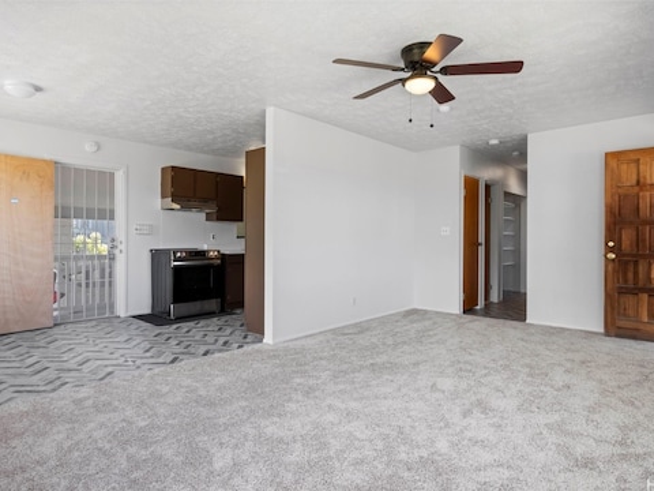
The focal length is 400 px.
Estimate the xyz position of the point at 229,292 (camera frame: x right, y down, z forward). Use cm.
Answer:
(-158, 76, 640)

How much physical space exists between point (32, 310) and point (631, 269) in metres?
7.11

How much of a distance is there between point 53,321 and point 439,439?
16.9 ft

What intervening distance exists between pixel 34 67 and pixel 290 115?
7.87 feet

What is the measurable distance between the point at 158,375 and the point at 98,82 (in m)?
2.69

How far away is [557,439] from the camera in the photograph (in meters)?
2.34

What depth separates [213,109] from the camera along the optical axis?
4420mm

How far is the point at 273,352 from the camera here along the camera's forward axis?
399 cm

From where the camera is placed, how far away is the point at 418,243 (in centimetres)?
673

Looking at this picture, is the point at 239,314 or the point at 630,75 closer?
the point at 630,75

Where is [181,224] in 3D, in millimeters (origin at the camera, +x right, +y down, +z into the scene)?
(-2420, -349, 6570)

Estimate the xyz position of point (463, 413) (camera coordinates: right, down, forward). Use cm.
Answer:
(87, 108, 264)

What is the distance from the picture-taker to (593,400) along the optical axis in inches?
115

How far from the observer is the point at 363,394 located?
9.64 ft

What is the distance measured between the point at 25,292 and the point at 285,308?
3264 millimetres

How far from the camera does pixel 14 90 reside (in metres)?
3.57

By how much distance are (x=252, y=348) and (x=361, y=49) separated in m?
2.94

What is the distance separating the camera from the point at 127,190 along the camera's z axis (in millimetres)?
5827

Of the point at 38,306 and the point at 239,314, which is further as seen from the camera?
the point at 239,314

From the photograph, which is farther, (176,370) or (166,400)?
(176,370)

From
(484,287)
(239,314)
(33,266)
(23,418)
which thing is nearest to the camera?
(23,418)

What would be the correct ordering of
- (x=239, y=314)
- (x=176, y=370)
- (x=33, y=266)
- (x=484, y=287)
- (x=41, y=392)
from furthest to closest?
(x=484, y=287), (x=239, y=314), (x=33, y=266), (x=176, y=370), (x=41, y=392)

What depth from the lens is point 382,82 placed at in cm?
370
